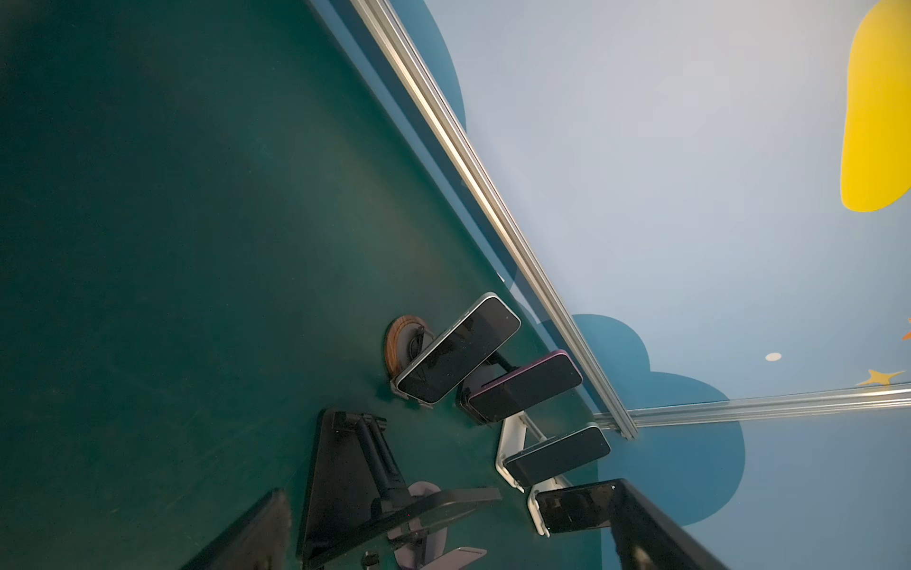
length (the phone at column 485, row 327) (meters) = 0.147
